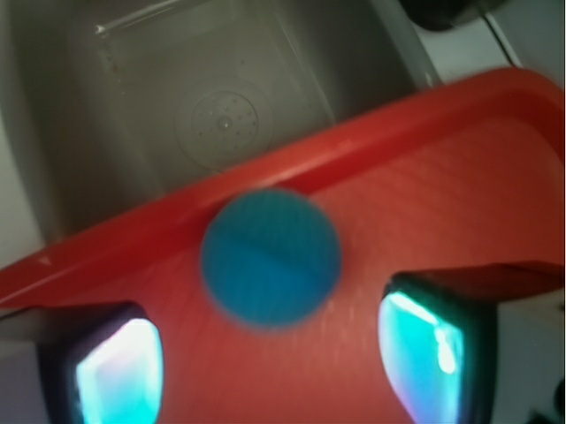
- Point x=199, y=335 — depth (centimetres)?
- Approximately 11.4 cm
- I want to know how far point x=215, y=345 is from the camera. Answer in centimetres.
- Approximately 11.4 cm
- Please tell me the depth of point x=357, y=229 as seen from the camera. Answer in centimetres.
- Approximately 12.0 cm
- Give me the depth of point x=212, y=383. Answer in centimetres.
- Approximately 11.3 cm
- What's the depth of point x=316, y=387 in this frame (centimetres)?
- Approximately 11.5 cm
